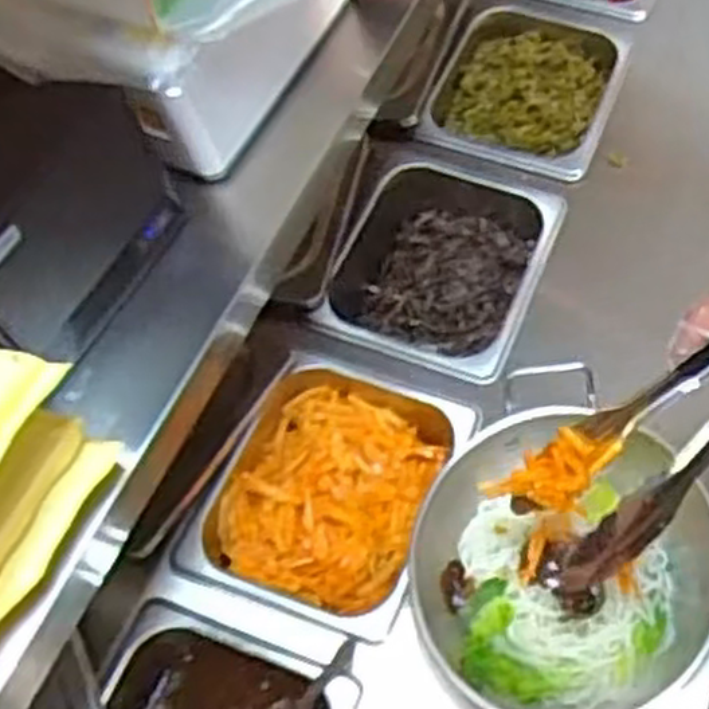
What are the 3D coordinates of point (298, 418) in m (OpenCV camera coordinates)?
(-0.037, 0.044, 0.780)

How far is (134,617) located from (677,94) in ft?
1.83

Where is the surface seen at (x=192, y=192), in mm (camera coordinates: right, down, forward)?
(-92, -96, 616)

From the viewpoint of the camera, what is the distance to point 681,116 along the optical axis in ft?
2.63

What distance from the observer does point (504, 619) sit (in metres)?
0.65

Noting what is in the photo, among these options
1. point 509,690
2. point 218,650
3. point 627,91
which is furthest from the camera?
point 627,91

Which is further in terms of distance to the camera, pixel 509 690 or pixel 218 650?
pixel 218 650

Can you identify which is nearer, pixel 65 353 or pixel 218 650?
pixel 65 353

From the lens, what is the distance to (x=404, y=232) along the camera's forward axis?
86.5 cm

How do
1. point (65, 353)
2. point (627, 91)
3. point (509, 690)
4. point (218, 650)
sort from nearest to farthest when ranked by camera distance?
point (65, 353) → point (509, 690) → point (218, 650) → point (627, 91)

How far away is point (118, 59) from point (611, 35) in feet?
1.59

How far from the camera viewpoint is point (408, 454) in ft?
2.49

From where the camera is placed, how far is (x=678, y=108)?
805 millimetres

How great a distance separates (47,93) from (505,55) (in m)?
0.48

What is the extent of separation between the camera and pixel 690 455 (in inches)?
20.67

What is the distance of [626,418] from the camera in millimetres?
576

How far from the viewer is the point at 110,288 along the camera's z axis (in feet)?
1.87

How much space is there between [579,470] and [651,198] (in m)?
0.30

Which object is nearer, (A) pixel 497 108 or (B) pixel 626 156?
(B) pixel 626 156

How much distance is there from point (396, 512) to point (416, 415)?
0.08 metres

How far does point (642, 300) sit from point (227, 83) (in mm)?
373

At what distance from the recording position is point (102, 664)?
2.290 ft

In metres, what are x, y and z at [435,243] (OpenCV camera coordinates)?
(0.067, -0.093, 0.853)
